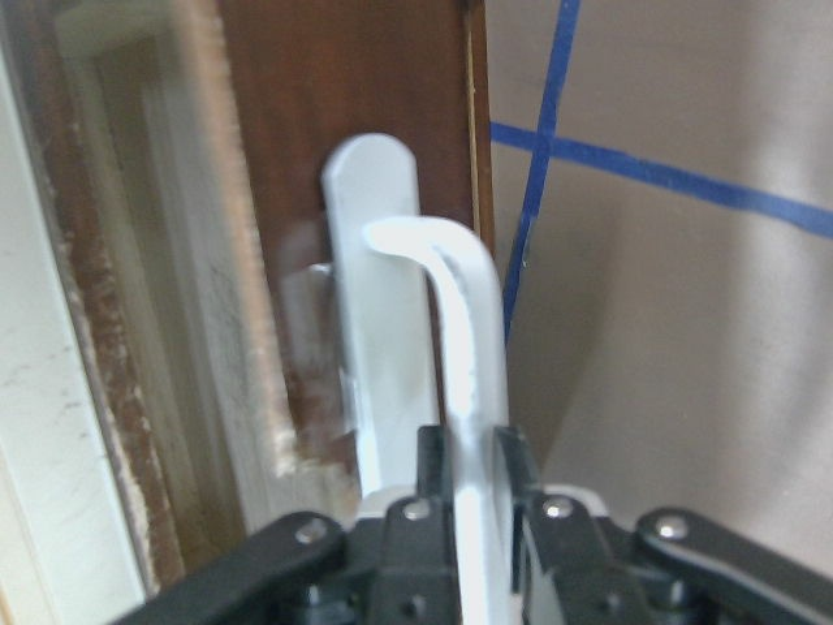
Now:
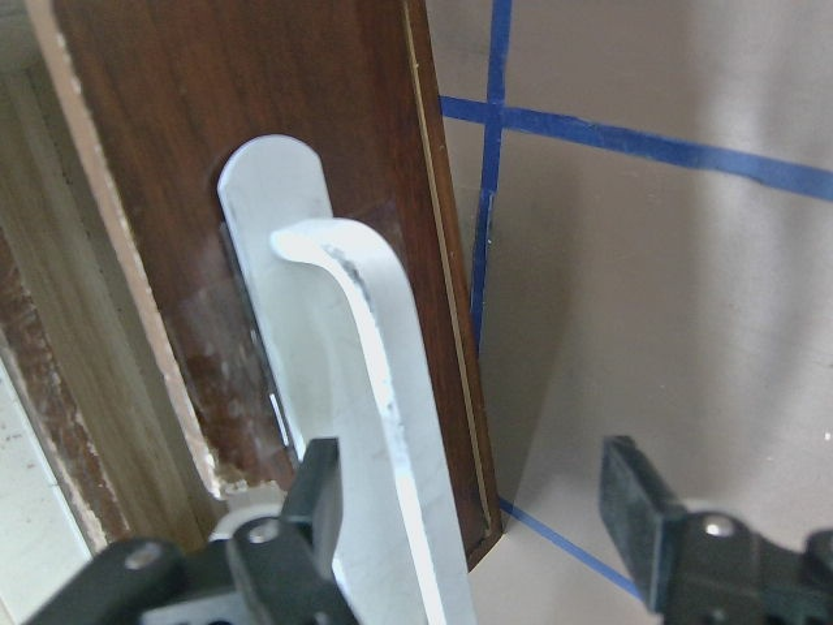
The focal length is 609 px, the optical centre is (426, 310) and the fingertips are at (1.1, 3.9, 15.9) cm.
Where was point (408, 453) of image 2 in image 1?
[480, 445]
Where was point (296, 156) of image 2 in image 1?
[397, 155]
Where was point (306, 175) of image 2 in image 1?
[402, 173]
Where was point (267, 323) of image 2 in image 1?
[356, 309]
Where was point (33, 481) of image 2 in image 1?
[84, 450]
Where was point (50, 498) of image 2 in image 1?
[97, 469]
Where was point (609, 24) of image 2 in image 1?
[667, 68]
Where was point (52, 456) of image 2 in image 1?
[108, 427]
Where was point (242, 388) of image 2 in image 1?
[324, 369]
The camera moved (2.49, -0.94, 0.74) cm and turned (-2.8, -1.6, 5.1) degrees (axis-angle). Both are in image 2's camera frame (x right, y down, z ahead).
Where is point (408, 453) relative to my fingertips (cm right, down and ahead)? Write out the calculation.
Match in image 1: (480, 445)
Lens distortion: small
Without the rotation = (480, 445) rotated by (2.8, 1.6, -5.1) degrees = (507, 408)
Disparity in x = 507 - 408 = 99 px
Pixels from centre = 507 - 426 = 81 px
Depth = (focal length · move right - pixels from centre · move ahead) / disparity = (609 · 2.49 - 81 · 0.74) / 99 = (1516.41 - 59.94) / 99 = 1456.47 / 99 = 14.7 cm
Right of the camera = (x - centre x) · depth / focal length = (408 - 426) · 14.7 / 609 = -0.4 cm
Down from the camera = (y - centre y) · depth / focal length = (453 - 310) · 14.7 / 609 = 3.5 cm
From the fingertips = (right, down, depth) - fingertips = (-0.4, 3.5, 14.7) - (1.1, 3.9, 15.9) = (-1.5, -0.4, -1.2) cm
Between the fingers? yes
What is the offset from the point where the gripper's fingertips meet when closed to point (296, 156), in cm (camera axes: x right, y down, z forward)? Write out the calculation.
Match in image 1: (397, 155)
Lens distortion: small
Without the rotation = (397, 155) rotated by (2.8, 1.6, -5.1) degrees = (399, 126)
Disparity in x = 399 - 296 = 103 px
Pixels from centre = 399 - 426 = -27 px
Depth = (focal length · move right - pixels from centre · move ahead) / disparity = (609 · 2.49 - (-27) · 0.74) / 103 = (1516.41 - (-19.98)) / 103 = 1536.39 / 103 = 14.9 cm
Right of the camera = (x - centre x) · depth / focal length = (296 - 426) · 14.9 / 609 = -3.2 cm
Down from the camera = (y - centre y) · depth / focal length = (156 - 310) · 14.9 / 609 = -3.8 cm
From the fingertips = (right, down, depth) - fingertips = (-3.2, -3.8, 14.9) - (1.1, 3.9, 15.9) = (-4.3, -7.7, -1.0) cm
Between the fingers? no
